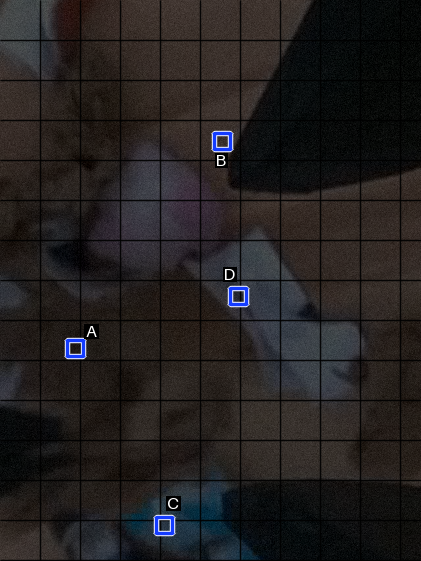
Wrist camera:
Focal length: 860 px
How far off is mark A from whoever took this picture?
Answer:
38.2cm.
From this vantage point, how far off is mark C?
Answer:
35.3cm.
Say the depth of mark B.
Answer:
36.6cm.
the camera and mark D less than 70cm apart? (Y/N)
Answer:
Y.
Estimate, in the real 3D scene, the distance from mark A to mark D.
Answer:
7.9cm.
